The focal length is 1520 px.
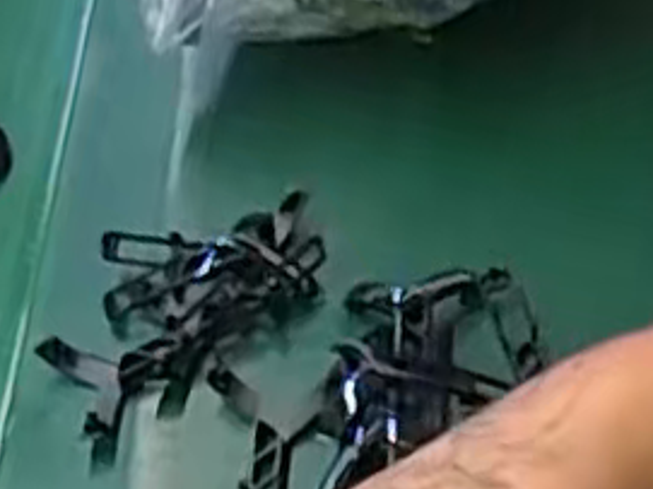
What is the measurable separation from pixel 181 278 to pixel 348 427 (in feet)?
0.32

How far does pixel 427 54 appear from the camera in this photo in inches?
24.99

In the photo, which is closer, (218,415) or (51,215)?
(218,415)

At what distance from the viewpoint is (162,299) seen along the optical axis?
1.855 feet

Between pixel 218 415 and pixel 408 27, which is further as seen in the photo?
pixel 408 27

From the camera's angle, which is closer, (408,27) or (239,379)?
(239,379)

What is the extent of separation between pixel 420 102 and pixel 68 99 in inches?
6.06

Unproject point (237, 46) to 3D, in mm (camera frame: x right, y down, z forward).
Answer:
(-38, -83, 641)

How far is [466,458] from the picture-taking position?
334 mm

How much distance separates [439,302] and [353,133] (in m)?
0.13

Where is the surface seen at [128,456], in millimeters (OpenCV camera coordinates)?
(-69, 74, 531)

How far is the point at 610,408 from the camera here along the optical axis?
338mm

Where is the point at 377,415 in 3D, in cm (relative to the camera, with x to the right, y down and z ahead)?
(1.7, 5.7, 51.4)

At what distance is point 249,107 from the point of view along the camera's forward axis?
25.84 inches

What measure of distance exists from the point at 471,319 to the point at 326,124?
0.461 ft

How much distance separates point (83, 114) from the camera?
0.65 metres

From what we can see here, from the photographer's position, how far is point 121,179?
61.9 cm

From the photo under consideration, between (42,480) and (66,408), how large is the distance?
2.8 cm

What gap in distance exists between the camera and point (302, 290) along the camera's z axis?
0.56m

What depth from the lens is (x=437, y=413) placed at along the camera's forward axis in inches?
20.16

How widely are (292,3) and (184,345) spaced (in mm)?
151
